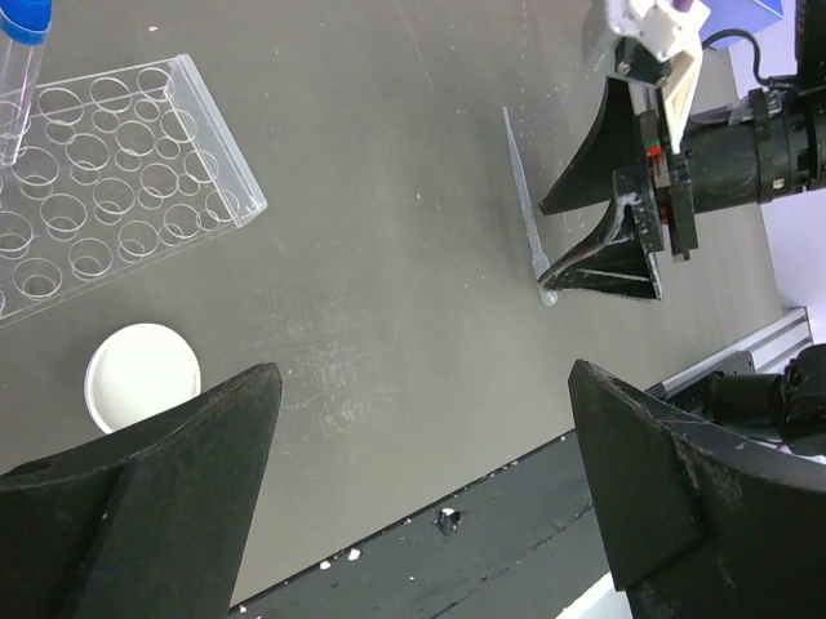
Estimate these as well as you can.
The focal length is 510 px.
**Reading the picture as a north-up map, is the blue cap @ (30, 29) further south than the white round cup @ (145, 370)?**
no

**Someone who gets it wrong says the blue cap @ (30, 29) is on which side of the gripper in the camera view, left or right?**
right

